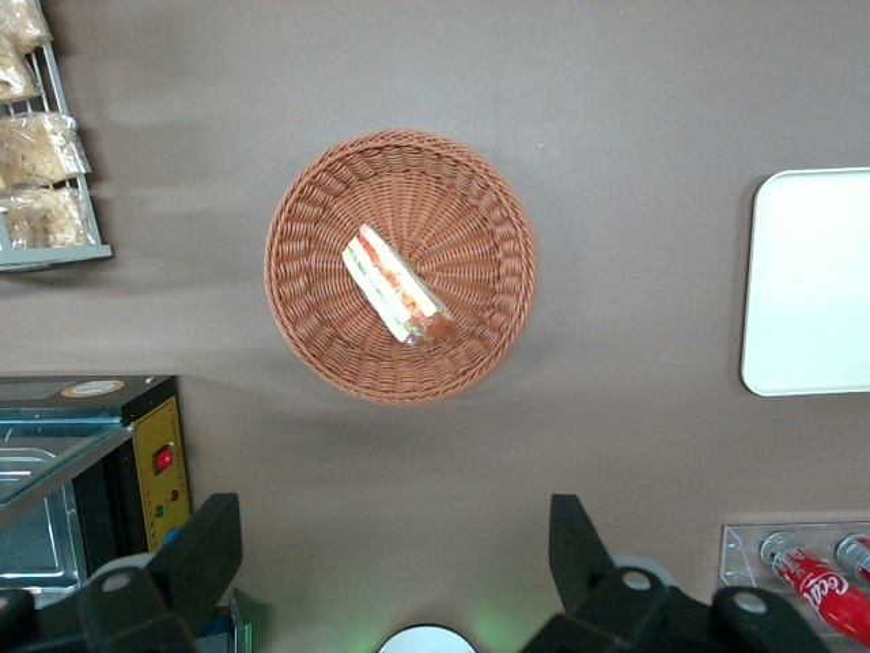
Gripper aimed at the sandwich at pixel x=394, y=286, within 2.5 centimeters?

no

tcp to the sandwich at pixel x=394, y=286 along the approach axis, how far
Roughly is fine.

about 15 inches

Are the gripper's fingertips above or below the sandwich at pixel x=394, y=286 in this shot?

below

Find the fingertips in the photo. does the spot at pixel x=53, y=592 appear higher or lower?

lower

